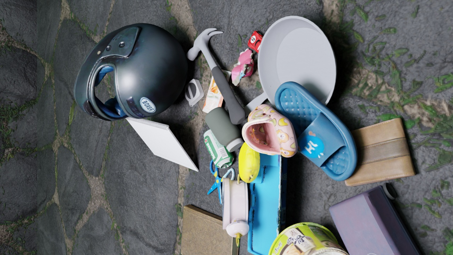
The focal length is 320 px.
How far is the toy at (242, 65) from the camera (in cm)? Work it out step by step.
Edges: (252, 51), (234, 85)
Real size ~ 9.3 cm
Apparent size = sqrt((252 - 234)**2 + (85 - 51)**2) = 38 px
Depth = focal length * real size / apparent size = 320 * 9.3 / 38 = 78.3 cm
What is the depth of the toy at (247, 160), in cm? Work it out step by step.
Edges: (246, 142), (246, 182)
Real size ~ 8.6 cm
Apparent size = 182 - 142 = 40 px
Depth = focal length * real size / apparent size = 320 * 8.6 / 40 = 68.8 cm
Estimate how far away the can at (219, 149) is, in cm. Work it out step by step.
Edges: (203, 134), (231, 164)
Real size ~ 10.7 cm
Apparent size = sqrt((231 - 203)**2 + (164 - 134)**2) = 41 px
Depth = focal length * real size / apparent size = 320 * 10.7 / 41 = 83.5 cm
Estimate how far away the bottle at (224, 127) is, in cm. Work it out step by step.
Edges: (211, 110), (238, 148)
Real size ~ 11.7 cm
Apparent size = sqrt((238 - 211)**2 + (148 - 110)**2) = 47 px
Depth = focal length * real size / apparent size = 320 * 11.7 / 47 = 79.7 cm
